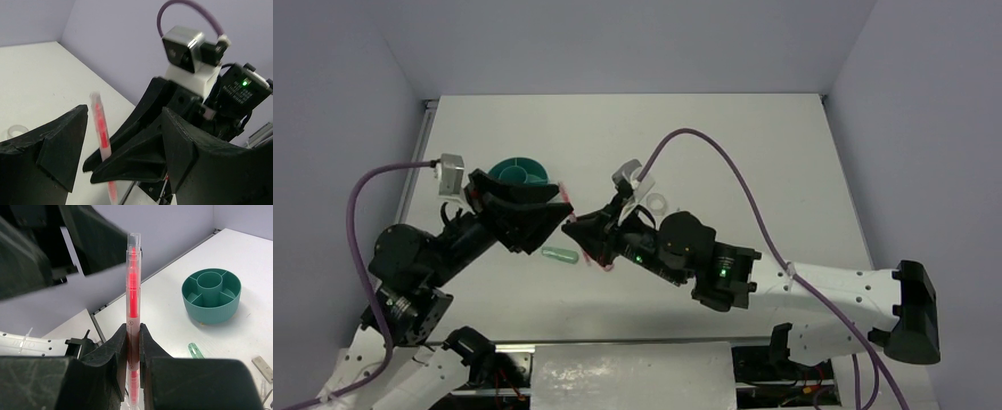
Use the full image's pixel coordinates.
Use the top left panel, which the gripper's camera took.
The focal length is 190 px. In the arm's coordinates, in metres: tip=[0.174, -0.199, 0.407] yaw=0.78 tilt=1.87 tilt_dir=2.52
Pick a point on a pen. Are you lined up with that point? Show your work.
Pen: at (100, 131)
Going straight down, the gripper lands at: (103, 139)
Offset right in the image ~ -0.007 m
Offset up in the image ~ -0.001 m
Image right, in the arm's axes = (cos(yaw), sin(yaw)) = (cos(0.78), sin(0.78)) = (0.711, 0.703)
Image up, in the arm's axes = (-sin(yaw), cos(yaw)) = (-0.703, 0.711)
Move = offset right * image right + offset up * image up = -0.007 * (0.711, 0.703) + (-0.001) * (-0.703, 0.711) = (-0.004, -0.006) m
New position = tip + move = (0.174, -0.199) + (-0.004, -0.006) = (0.170, -0.205) m
Length of the move = sqrt((-0.004)**2 + (-0.006)**2) = 0.007 m
Lined up (within 0.02 m)? 0.007 < 0.02, so yes
